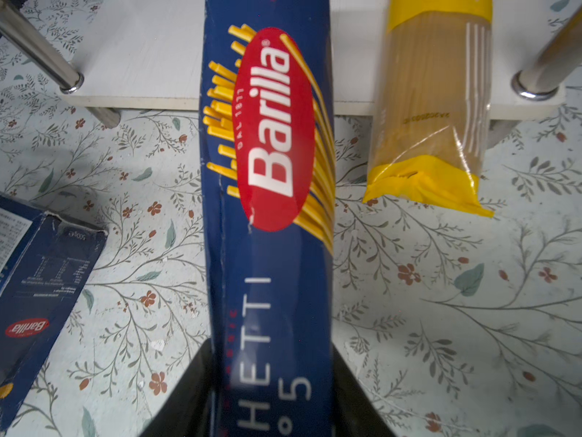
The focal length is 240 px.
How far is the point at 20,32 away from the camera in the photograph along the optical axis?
8.07 inches

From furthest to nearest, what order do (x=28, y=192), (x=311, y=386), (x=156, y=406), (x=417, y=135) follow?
(x=28, y=192) → (x=156, y=406) → (x=417, y=135) → (x=311, y=386)

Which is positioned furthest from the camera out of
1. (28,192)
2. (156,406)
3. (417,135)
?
(28,192)

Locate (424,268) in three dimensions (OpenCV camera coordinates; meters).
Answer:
(0.121, 0.043, 0.237)

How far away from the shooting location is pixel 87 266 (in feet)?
0.829

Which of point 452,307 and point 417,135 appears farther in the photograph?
point 452,307

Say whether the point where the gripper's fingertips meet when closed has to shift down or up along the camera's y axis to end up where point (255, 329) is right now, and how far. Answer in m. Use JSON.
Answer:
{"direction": "up", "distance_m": 0.020}

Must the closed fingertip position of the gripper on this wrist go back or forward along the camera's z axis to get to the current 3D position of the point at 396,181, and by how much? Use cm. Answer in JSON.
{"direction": "forward", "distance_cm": 8.3}

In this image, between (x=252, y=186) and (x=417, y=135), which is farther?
(x=417, y=135)

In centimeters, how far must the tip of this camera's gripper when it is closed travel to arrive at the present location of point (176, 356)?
18.2

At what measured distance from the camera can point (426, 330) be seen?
8.73 inches

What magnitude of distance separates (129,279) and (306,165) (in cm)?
26.1

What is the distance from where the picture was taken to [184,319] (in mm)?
237

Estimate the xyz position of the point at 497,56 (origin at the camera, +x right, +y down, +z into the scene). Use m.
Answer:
(0.175, -0.129, 0.223)

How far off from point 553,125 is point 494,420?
26.5 cm

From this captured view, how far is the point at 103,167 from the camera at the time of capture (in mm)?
302

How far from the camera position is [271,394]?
0.065 metres

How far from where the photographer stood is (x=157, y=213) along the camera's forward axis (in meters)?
0.276

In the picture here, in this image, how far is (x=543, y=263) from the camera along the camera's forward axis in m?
0.232

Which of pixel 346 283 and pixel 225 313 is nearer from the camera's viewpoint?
pixel 225 313

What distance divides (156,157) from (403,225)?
29.9 cm

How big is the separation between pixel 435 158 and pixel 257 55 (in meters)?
0.134

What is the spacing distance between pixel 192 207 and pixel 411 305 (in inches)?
9.45

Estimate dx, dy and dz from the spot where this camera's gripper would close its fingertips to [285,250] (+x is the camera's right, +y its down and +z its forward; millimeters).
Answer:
(8, -40, -21)

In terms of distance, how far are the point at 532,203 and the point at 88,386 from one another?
452mm

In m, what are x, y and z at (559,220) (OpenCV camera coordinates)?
(0.238, 0.001, 0.242)

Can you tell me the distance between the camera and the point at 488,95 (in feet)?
0.599
